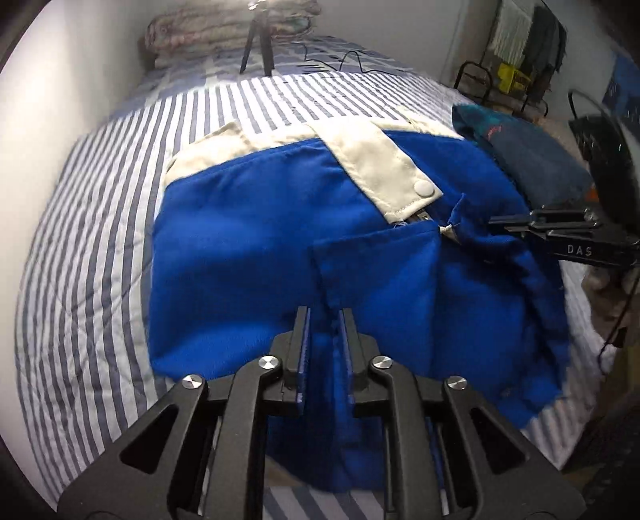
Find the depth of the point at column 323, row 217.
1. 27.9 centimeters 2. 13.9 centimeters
2
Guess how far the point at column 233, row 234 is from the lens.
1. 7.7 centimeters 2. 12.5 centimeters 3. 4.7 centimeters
2
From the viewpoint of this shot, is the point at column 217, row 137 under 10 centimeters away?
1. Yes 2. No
2
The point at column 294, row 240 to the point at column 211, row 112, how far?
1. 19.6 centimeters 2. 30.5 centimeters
2
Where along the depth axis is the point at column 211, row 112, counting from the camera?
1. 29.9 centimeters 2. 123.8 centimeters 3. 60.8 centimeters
1
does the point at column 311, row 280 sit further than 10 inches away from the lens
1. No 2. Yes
1
